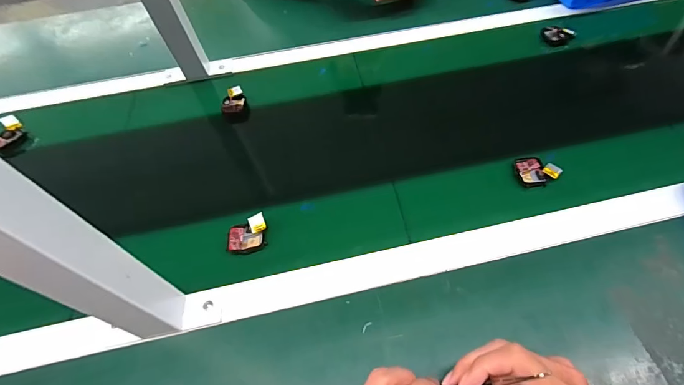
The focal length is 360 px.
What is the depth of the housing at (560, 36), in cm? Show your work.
Endpoints: (540, 36), (576, 36)
Actual size ≈ 6.7 cm
Apparent size = 576 - 540 = 36 px
Distance from the camera = focal length × actual size / apparent size = 360 × 6.7 / 36 = 67.0 cm
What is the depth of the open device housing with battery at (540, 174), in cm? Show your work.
Endpoints: (514, 174), (562, 169)
Actual size ≈ 6.5 cm
Apparent size = √((562 - 514)² + (174 - 169)²) = 48 px
Distance from the camera = focal length × actual size / apparent size = 360 × 6.5 / 48 = 48.8 cm
